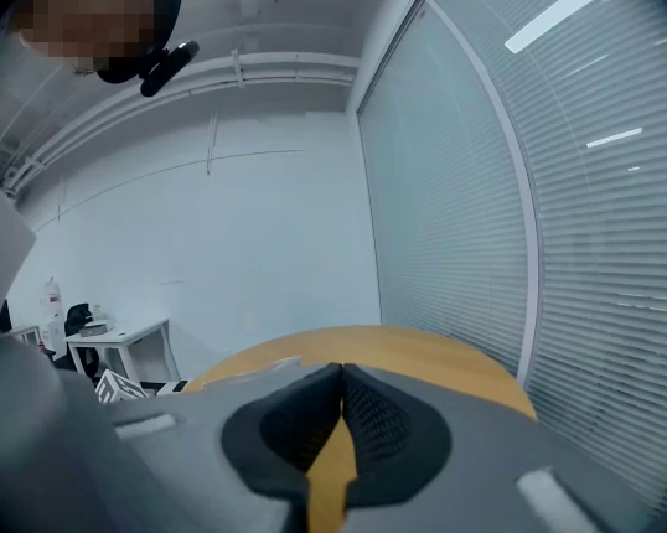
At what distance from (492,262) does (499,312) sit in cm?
16.9

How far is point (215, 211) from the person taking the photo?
1.480 meters

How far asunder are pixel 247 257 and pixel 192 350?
1032 millimetres

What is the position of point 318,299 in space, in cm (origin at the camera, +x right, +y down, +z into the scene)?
(-13.5, 28.4, 161.0)

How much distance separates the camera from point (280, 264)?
5.151 ft

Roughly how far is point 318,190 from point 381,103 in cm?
86.1

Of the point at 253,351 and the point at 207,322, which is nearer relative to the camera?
the point at 253,351

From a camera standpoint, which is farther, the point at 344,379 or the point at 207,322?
the point at 207,322

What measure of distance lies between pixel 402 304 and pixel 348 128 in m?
1.692

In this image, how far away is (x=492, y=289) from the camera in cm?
50.2

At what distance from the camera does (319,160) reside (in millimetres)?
1629

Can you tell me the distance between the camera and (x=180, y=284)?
1.427 meters

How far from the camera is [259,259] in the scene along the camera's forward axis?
1545 mm

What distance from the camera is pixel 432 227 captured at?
0.783 meters

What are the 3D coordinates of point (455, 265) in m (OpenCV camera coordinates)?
(0.484, -0.005, 0.665)

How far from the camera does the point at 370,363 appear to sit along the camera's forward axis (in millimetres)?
589

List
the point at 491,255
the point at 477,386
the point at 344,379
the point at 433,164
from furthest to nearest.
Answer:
the point at 433,164 > the point at 491,255 > the point at 477,386 > the point at 344,379
